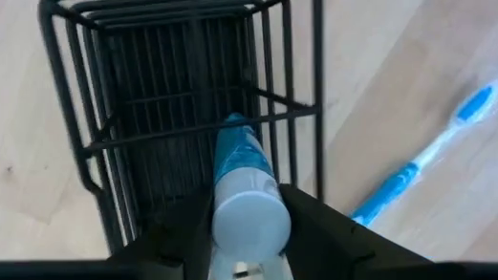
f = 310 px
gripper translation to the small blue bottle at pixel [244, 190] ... 0.2 centimeters to the left / 1.4 centimeters up / 2.3 centimeters back
